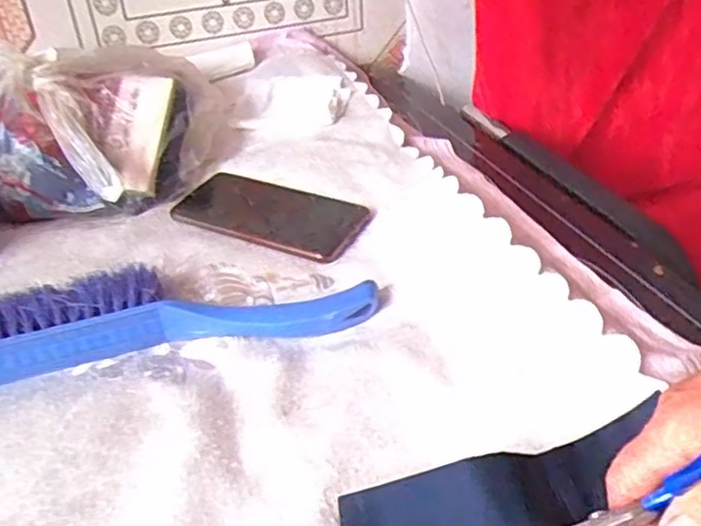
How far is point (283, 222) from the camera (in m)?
0.59
